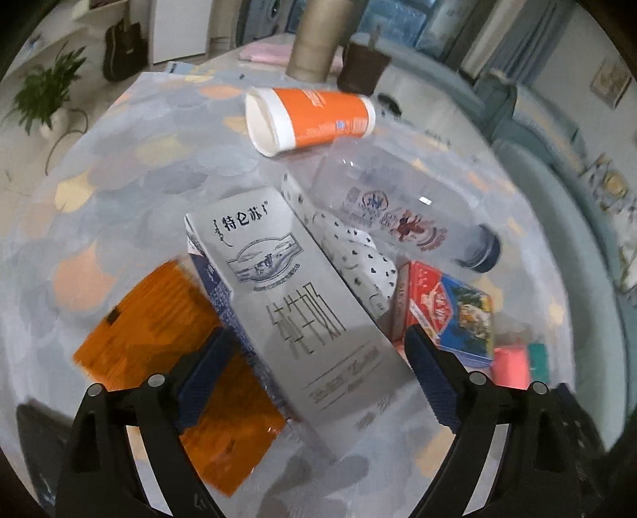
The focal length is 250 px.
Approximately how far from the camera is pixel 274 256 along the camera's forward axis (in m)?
0.115

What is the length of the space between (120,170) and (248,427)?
219 millimetres

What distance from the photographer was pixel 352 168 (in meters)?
0.141

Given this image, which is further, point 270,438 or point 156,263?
point 156,263

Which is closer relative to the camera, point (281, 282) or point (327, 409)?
point (327, 409)

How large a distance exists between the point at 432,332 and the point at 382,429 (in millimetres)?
67

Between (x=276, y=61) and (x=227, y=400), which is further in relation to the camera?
(x=276, y=61)

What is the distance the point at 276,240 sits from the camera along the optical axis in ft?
0.393

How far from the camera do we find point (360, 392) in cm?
9.7

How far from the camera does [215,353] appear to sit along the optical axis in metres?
0.090

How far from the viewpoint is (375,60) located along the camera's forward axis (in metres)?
0.283

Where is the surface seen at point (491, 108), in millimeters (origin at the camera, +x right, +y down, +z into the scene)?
(828, -748, 779)

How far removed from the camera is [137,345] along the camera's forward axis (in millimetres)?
96

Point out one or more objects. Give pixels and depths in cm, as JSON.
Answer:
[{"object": "grey milk carton", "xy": [286, 314], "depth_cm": 10.4}, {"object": "orange wrapper", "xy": [159, 338], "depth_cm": 10.2}]

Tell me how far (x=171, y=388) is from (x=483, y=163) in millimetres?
547

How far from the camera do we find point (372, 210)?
153 millimetres

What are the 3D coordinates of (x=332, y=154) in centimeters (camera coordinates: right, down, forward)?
(0.8, -7.0, 14.4)

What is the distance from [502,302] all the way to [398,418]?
0.168 metres
